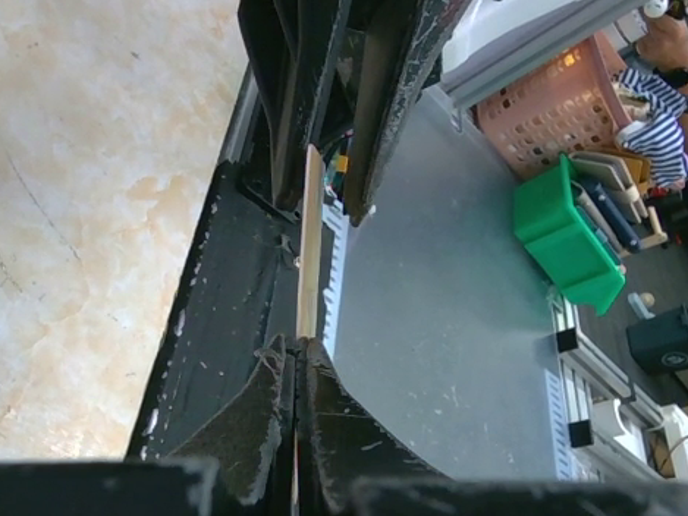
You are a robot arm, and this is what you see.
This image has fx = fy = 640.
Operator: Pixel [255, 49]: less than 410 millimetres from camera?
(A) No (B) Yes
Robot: (B)
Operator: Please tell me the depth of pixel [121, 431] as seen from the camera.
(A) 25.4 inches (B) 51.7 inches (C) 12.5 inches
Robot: (C)
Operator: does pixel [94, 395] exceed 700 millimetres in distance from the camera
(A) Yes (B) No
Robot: (B)
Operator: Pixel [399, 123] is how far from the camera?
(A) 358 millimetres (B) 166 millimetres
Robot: (B)
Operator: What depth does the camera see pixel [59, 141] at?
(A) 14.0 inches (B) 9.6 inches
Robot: (A)
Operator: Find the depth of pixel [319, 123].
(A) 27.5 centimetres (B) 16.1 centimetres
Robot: (B)
